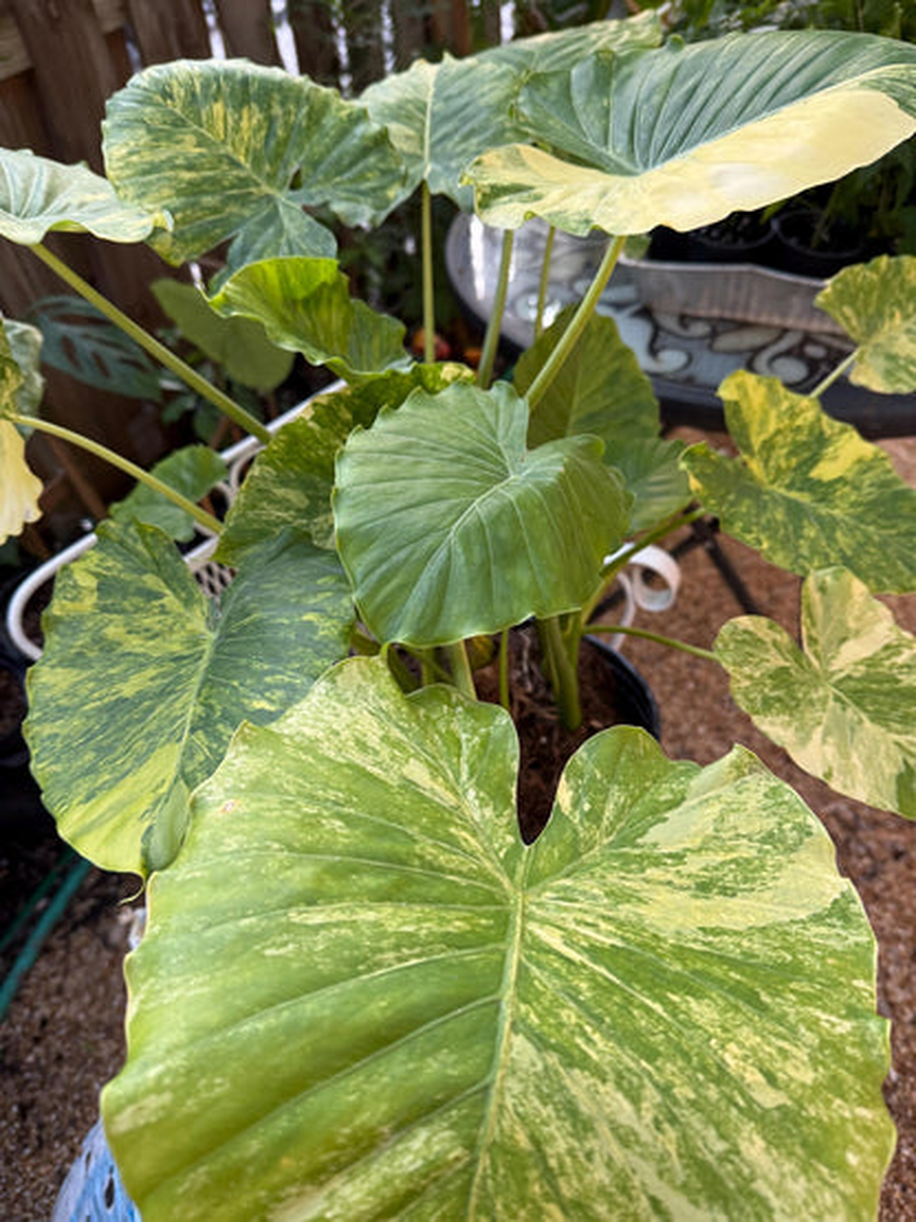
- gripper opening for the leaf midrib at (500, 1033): 0.6cm
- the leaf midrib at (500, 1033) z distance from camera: 50.8cm
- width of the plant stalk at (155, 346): 1.2cm
